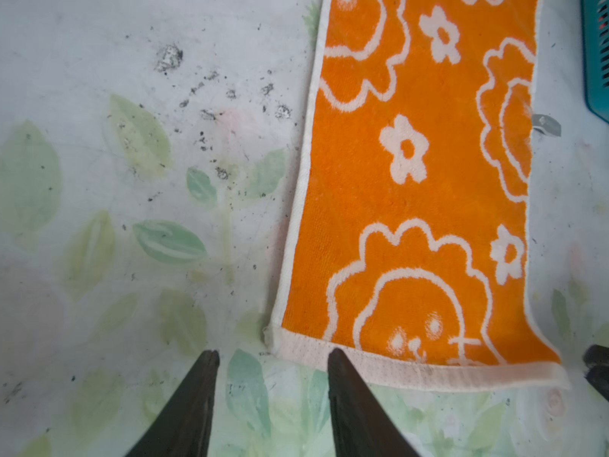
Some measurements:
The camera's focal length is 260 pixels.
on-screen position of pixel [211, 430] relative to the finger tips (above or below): Below
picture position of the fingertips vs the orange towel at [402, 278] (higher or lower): Lower
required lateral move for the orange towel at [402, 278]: Right
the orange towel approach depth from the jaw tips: 86 mm
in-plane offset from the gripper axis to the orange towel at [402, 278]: 96 mm right; 31 mm down
